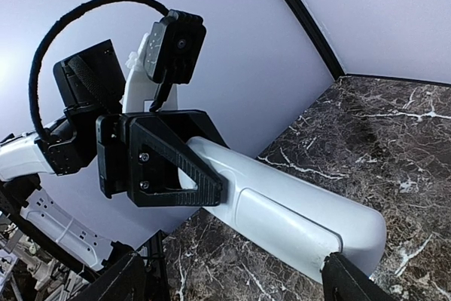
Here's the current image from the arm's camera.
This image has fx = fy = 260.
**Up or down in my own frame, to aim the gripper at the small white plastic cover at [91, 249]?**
down

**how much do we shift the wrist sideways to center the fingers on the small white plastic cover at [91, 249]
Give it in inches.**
left 11

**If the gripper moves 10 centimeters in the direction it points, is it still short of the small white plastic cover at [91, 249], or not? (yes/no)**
yes

